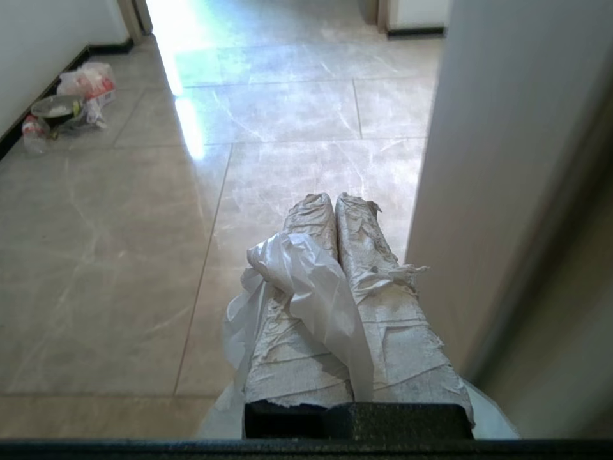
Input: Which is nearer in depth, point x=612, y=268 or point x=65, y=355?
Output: point x=612, y=268
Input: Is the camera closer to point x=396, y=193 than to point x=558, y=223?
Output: no
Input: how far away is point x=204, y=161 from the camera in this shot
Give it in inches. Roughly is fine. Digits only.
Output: 50
